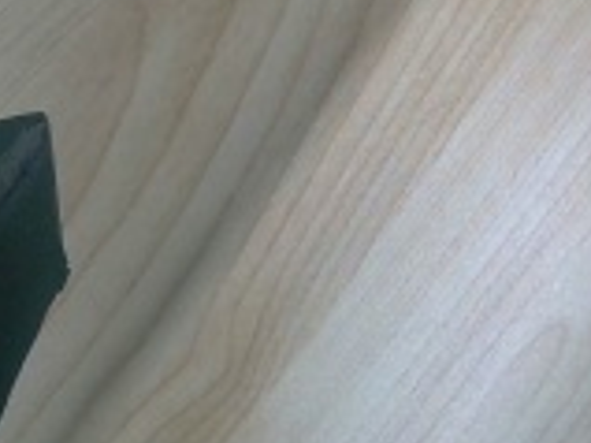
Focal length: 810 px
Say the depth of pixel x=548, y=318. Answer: Approx. 19.4 centimetres.
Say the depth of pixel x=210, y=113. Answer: Approx. 19.0 centimetres.
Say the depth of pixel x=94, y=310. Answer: Approx. 17.9 centimetres.
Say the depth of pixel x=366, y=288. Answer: Approx. 18.9 centimetres.
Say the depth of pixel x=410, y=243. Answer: Approx. 19.2 centimetres.
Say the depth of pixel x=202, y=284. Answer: Approx. 18.3 centimetres.
